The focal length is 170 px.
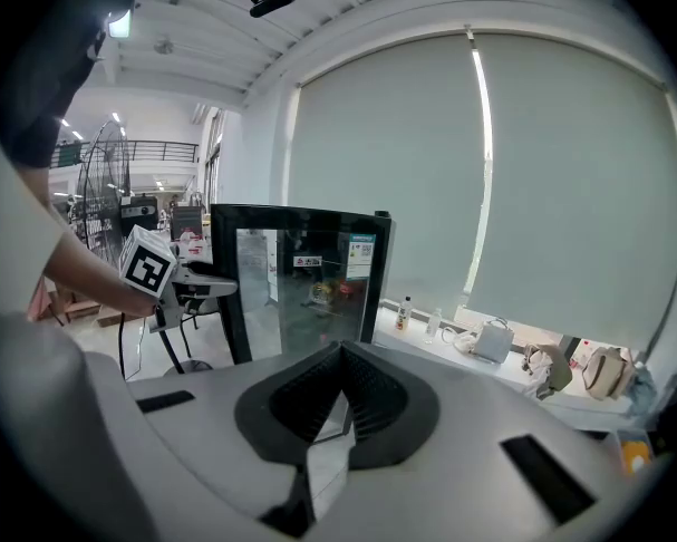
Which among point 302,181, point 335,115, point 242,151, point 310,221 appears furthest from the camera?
point 242,151

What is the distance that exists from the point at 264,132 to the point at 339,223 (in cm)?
215.0

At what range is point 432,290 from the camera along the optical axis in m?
1.031

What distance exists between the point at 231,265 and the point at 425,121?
1.331 m

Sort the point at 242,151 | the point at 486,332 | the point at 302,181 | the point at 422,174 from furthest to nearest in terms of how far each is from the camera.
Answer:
1. the point at 242,151
2. the point at 302,181
3. the point at 422,174
4. the point at 486,332

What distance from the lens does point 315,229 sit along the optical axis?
1.087 ft

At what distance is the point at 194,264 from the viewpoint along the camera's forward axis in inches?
10.06

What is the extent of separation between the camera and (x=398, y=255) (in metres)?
1.136

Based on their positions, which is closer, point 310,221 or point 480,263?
point 310,221

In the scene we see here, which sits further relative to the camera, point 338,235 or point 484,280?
point 484,280

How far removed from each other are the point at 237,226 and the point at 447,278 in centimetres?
111.0

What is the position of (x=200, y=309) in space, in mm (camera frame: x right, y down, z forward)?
(-978, 285, 1006)

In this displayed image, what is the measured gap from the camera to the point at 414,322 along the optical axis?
1121 mm

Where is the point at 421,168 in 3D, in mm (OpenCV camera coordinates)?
(526, -648, 902)

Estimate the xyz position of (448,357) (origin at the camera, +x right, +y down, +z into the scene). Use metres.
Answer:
(0.627, 0.507, 0.815)

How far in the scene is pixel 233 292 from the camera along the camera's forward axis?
0.280 metres

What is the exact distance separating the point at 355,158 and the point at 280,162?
3.044ft

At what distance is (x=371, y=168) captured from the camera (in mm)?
1113

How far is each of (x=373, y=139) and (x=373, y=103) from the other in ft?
1.132

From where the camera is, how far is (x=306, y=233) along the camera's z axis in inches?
13.16

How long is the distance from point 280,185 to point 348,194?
0.885m

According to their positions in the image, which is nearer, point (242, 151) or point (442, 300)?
point (442, 300)

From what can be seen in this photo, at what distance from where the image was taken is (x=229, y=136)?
236.8 centimetres
